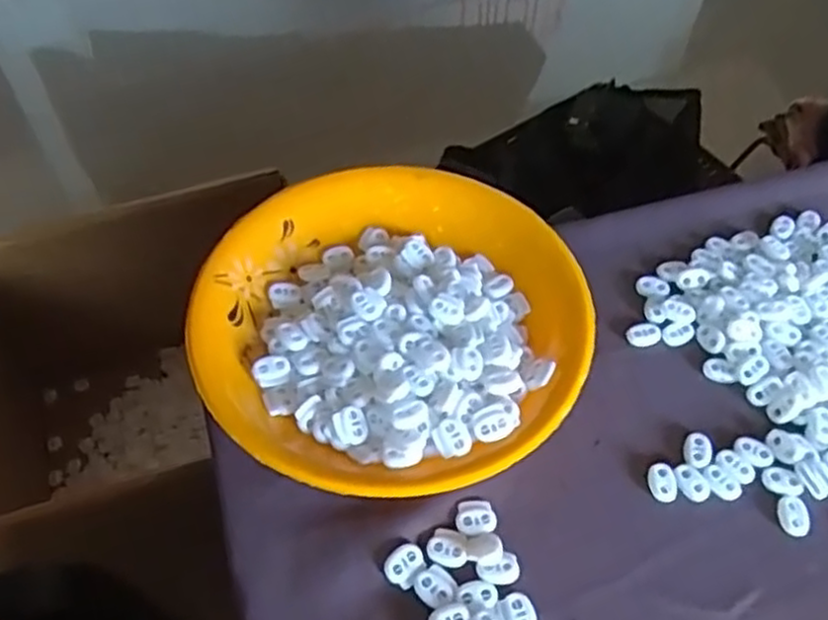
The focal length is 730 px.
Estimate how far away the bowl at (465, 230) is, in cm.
46.2
